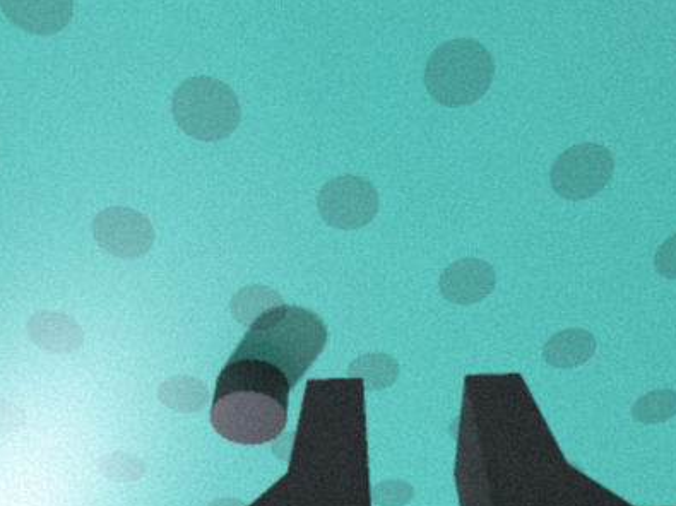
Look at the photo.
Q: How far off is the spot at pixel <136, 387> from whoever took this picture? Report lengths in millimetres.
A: Somewhere near 175 millimetres.
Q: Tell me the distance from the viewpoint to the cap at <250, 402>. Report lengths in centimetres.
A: The depth is 16 centimetres.
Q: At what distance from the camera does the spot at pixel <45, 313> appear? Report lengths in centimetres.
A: Somewhere near 16 centimetres.
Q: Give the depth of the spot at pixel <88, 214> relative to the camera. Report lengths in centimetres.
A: Roughly 15 centimetres.
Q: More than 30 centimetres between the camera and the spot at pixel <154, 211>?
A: No
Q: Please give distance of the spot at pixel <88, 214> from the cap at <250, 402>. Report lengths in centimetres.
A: Just about 6 centimetres.
